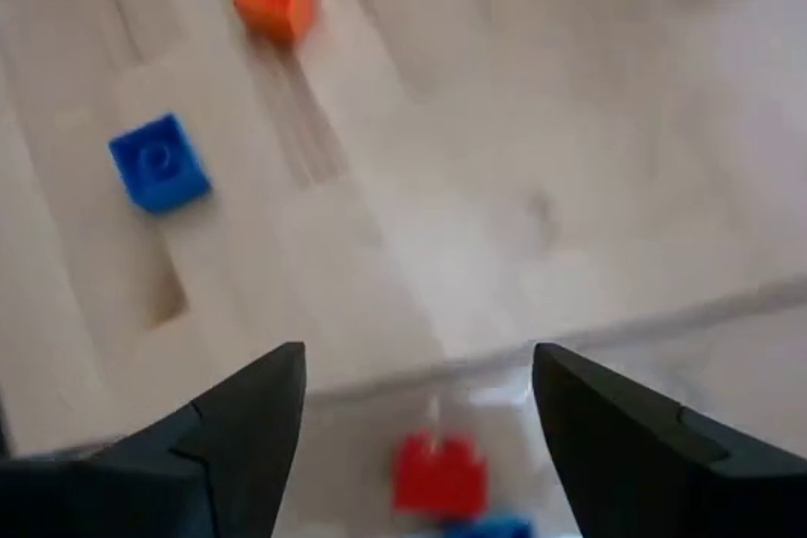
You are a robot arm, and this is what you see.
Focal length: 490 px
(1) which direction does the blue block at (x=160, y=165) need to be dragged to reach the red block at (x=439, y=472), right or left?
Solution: right
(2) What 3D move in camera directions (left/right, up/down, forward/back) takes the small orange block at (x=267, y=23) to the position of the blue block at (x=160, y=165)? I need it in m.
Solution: 0.043 to the left, 0.075 down, 0.023 back
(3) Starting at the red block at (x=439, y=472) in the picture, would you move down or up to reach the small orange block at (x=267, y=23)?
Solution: up
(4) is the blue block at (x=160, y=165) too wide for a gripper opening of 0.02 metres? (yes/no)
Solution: yes
